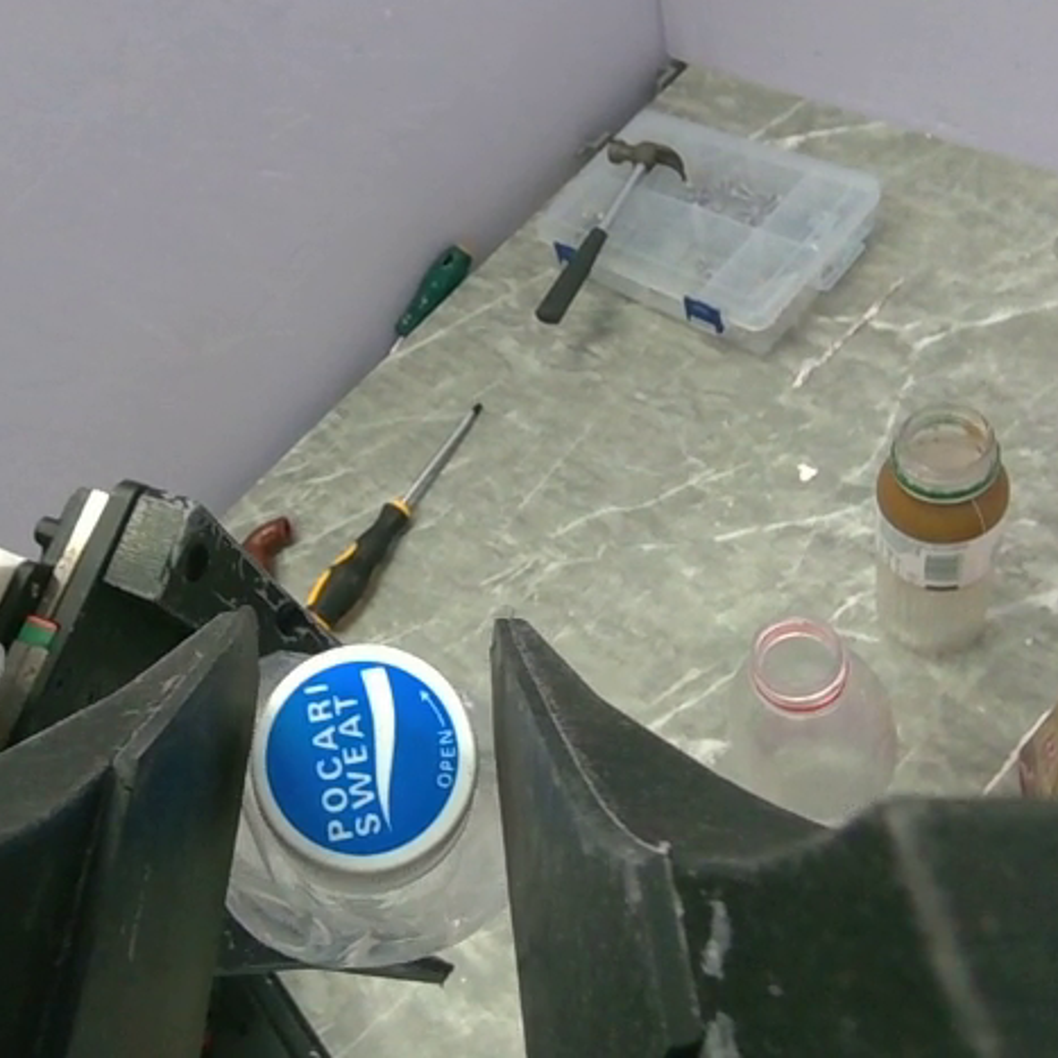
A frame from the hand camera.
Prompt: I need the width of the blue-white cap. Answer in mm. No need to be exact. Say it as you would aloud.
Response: Twenty-eight millimetres.

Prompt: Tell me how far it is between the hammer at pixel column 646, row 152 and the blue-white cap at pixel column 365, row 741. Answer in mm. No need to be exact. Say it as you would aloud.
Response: Six hundred seventy-two millimetres.

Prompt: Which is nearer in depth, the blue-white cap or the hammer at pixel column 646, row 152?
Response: The blue-white cap.

